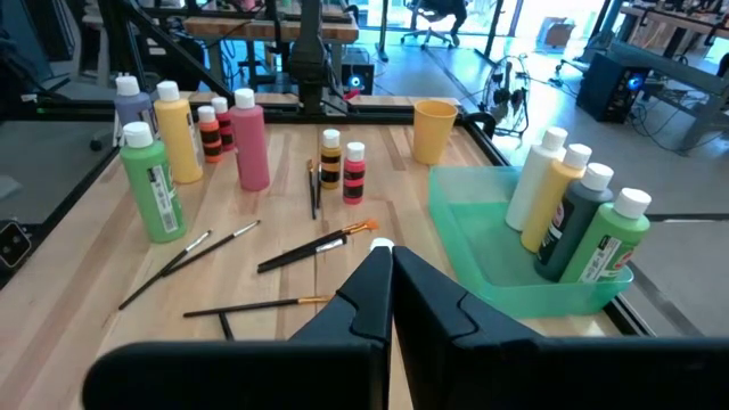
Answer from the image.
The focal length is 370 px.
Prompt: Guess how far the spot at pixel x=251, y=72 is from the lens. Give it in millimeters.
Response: 2928 millimeters

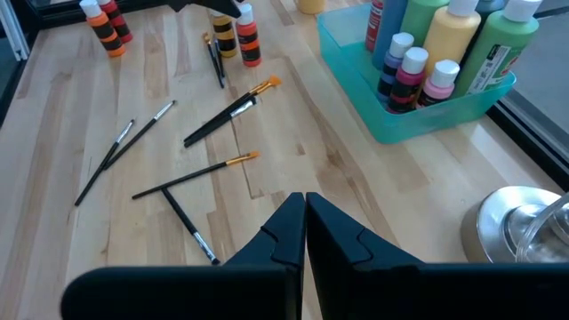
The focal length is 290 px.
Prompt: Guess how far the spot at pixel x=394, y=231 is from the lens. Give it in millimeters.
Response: 323 millimeters

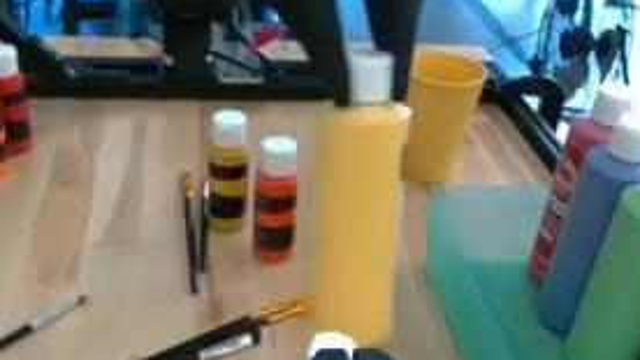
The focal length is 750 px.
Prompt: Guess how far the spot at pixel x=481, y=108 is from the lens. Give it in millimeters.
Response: 886 millimeters

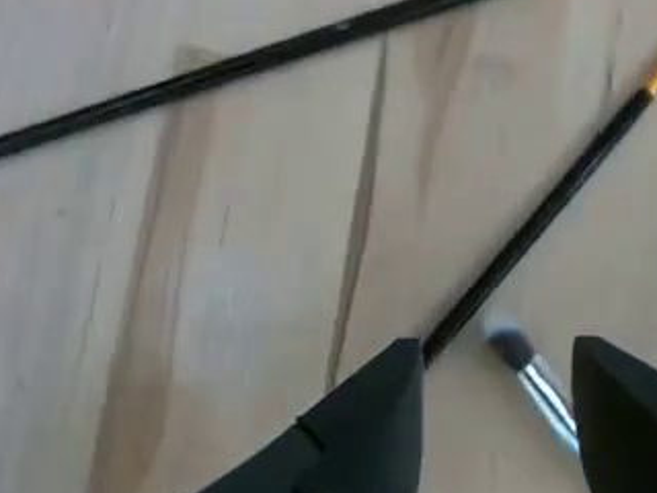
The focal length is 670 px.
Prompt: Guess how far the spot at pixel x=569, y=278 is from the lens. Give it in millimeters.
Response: 150 millimeters

